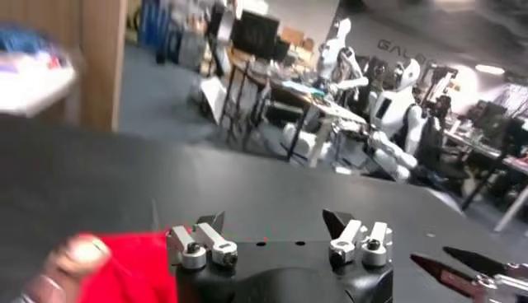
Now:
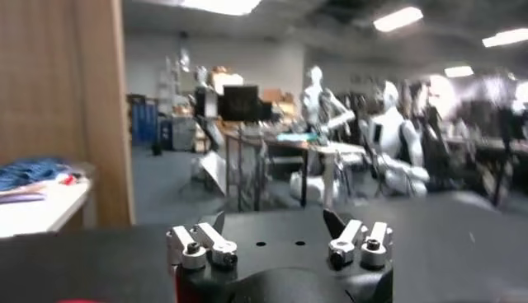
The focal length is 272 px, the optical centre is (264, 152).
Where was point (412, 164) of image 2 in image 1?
[405, 148]
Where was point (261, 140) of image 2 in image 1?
[267, 80]
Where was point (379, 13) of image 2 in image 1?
out of view
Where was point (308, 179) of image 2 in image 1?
[302, 132]
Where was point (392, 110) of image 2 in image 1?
[407, 89]
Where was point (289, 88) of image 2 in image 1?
[312, 34]
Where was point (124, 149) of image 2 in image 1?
[118, 45]
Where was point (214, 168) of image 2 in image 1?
[214, 94]
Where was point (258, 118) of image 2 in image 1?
[271, 56]
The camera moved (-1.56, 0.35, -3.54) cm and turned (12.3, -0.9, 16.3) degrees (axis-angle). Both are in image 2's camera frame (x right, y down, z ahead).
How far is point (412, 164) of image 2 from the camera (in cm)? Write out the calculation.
In image 1: (405, 148)
Lens distortion: small
Without the rotation = (405, 148) rotated by (-12.3, 0.9, -16.3) degrees = (412, 165)
Disparity in y = 165 - 164 = 1 px, too small to triangulate
Estimated depth: about 185.3 cm
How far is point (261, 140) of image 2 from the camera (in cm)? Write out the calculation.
In image 1: (267, 80)
Lens distortion: small
Without the rotation = (267, 80) rotated by (-12.3, 0.9, -16.3) degrees = (259, 141)
Disparity in x = 259 - 261 = -2 px, too small to triangulate
Estimated depth: about 242.0 cm
